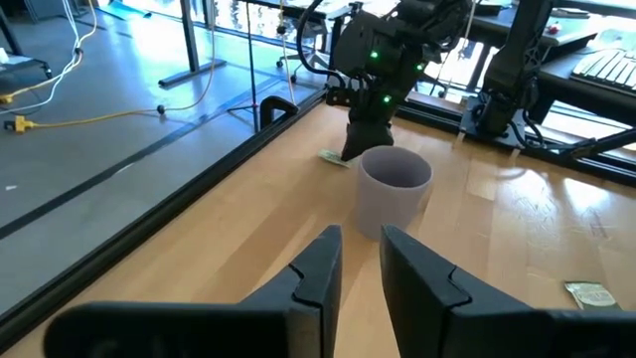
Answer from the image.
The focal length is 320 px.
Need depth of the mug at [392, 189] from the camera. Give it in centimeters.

roughly 36.6 centimetres

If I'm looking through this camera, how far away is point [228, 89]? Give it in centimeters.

roughly 279.7 centimetres

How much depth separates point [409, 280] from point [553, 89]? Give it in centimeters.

roughly 78.3 centimetres

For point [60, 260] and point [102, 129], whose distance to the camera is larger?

point [102, 129]

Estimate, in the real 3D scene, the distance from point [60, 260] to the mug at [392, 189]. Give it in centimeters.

roughly 153.4 centimetres

